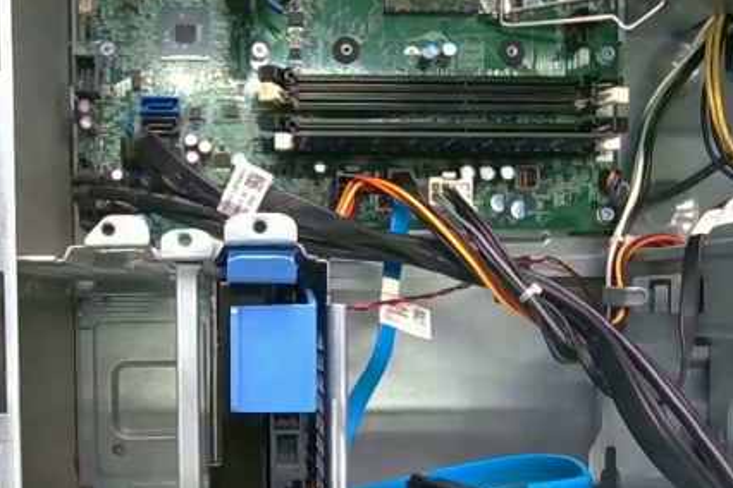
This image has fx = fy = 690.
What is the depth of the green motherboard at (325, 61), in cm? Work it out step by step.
Physical size: about 24.6 cm
Edge pixels: (75, 52), (620, 72)
Size in pixels = sqrt((620 - 75)^2 + (72 - 52)^2) = 545 px
Depth = focal length * physical size / size in pixels = 690 * 24.6 / 545 = 31.1 cm
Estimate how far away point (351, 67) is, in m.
0.304
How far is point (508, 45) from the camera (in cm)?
30.6
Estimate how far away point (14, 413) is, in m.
0.154
